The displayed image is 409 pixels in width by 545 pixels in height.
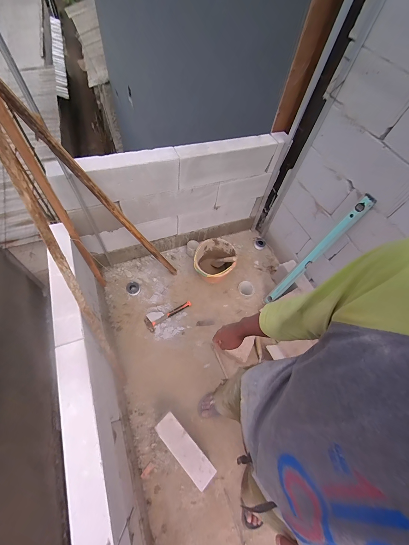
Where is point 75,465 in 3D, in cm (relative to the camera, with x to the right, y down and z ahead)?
(-39.0, 58.3, 69.5)

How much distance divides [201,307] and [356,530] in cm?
141.2

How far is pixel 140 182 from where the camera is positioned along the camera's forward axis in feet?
3.933

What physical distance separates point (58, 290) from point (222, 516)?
1.314 metres

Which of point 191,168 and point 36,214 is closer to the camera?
point 36,214

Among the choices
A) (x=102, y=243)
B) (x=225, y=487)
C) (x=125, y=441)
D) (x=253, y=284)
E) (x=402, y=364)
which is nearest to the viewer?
(x=402, y=364)

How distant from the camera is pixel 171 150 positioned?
1.191 metres

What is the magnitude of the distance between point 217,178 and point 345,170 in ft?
2.203

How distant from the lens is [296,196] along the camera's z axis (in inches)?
58.92

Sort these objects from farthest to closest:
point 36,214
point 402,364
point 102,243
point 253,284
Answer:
point 253,284, point 102,243, point 36,214, point 402,364

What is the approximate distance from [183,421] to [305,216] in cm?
144.5

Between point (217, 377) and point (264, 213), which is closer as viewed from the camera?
point (217, 377)

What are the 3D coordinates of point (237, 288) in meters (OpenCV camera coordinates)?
(0.249, 0.124, 1.755)

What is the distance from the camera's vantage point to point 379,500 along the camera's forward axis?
0.664ft

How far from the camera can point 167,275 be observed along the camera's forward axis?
173.7 centimetres

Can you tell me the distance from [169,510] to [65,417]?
2.676 ft

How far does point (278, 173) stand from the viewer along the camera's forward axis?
5.160 ft

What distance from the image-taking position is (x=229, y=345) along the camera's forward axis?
2.412ft

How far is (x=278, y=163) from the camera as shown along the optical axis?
148.5 cm

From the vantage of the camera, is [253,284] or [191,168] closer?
[191,168]

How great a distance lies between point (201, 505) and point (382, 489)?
4.389 feet

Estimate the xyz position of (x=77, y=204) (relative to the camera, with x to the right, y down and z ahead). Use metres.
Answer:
(-0.645, -0.346, 1.170)

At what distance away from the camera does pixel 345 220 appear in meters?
1.176
